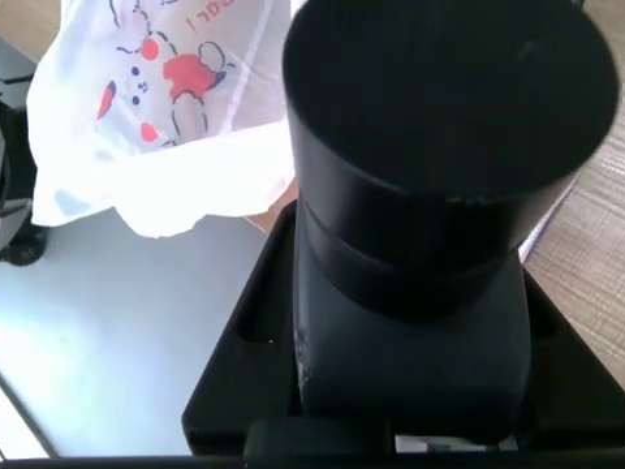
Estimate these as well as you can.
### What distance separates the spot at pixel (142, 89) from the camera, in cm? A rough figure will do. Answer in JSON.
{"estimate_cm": 37}

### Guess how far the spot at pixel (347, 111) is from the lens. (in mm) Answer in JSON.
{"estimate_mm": 45}

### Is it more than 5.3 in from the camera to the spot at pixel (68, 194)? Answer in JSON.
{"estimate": true}

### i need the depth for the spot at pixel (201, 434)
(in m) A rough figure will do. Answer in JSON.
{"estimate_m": 0.07}

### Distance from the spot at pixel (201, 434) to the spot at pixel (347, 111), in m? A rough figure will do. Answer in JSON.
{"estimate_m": 0.06}

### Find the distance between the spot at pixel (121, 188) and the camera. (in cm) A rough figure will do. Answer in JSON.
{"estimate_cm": 25}

